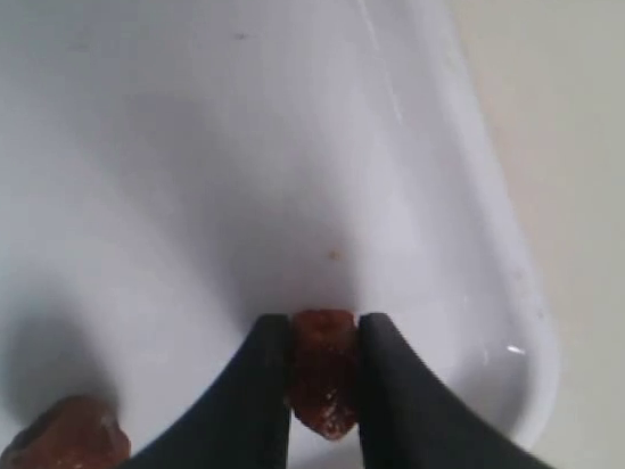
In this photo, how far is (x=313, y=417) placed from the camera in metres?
0.11

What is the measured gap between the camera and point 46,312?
0.13m

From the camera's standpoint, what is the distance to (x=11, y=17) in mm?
114

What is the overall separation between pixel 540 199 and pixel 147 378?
0.336 feet

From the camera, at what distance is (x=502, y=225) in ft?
0.45

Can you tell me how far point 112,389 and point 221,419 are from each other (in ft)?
0.21

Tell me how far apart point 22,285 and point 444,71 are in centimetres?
10.6

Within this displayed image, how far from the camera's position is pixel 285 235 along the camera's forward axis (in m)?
0.13

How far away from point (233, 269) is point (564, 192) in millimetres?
81

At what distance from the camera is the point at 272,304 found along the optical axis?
0.13m

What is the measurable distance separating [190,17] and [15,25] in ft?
0.12

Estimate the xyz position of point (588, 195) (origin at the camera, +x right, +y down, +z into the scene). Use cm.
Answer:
(6.7, -1.0, 13.7)

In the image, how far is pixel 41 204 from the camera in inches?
4.82

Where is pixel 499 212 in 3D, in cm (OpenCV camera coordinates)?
(4.5, -0.5, 13.5)

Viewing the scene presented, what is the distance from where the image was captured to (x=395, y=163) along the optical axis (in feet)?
0.42

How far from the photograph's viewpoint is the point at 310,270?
5.21 inches

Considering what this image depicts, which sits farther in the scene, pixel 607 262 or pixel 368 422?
pixel 607 262

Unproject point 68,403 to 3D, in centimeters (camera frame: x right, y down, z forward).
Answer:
(-5.3, 3.6, 12.5)

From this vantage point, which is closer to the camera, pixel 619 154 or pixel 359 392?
pixel 359 392

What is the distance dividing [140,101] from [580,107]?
0.10 metres
